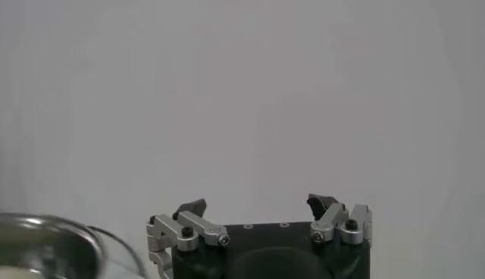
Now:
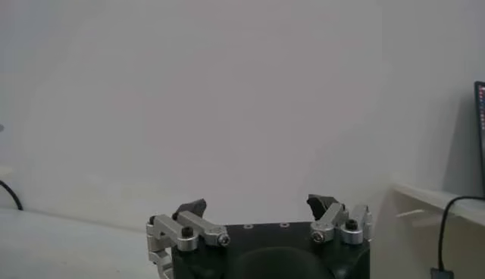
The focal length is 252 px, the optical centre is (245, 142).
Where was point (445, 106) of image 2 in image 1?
out of view
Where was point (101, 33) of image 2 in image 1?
[201, 90]
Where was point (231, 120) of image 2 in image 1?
[363, 192]
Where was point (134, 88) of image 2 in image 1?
[236, 149]
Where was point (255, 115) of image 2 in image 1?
[402, 185]
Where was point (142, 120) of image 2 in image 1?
[245, 187]
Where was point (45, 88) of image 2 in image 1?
[152, 151]
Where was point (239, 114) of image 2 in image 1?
[376, 184]
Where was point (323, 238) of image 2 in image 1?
on the gripper
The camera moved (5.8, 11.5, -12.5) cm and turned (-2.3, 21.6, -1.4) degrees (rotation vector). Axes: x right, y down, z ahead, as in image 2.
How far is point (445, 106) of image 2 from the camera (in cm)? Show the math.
In image 1: out of view, so can't triangulate
Depth by eye ≈ 57.8 cm
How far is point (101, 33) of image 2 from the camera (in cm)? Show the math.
In image 1: (201, 90)
Lens distortion: small
Without the rotation = (201, 90) rotated by (2.3, -21.6, 1.4) degrees = (91, 68)
Parallax in y = 68 − 33 = 35 px
Pixels from centre = 68 − 142 = -74 px
Depth = (focal length × move down − pixels from centre × move ahead) / parallax = (252 × 11.5 − (-74) × (-12.5)) / 35 = (2898 − 925) / 35 = 1973 / 35 = 56.4 cm
